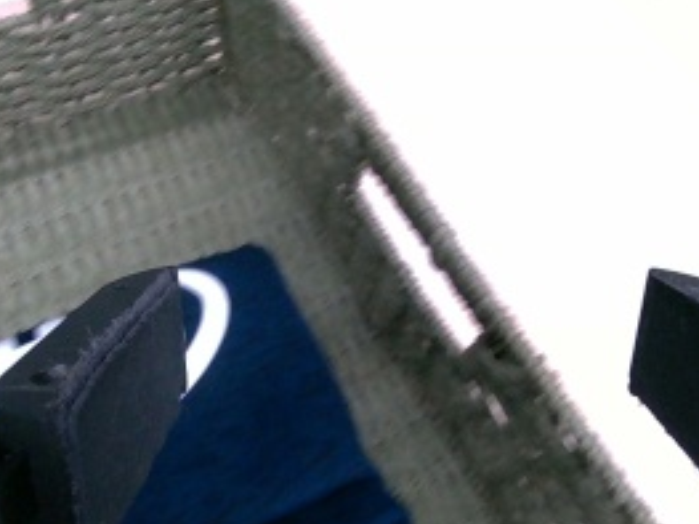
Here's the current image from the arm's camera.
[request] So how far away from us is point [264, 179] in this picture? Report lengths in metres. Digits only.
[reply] 0.324
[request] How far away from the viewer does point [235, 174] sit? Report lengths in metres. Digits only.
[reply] 0.323
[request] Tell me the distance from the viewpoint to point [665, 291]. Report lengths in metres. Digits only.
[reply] 0.088
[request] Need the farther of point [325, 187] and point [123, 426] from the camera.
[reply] point [325, 187]
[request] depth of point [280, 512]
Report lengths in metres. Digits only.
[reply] 0.233
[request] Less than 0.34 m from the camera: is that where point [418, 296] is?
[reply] yes
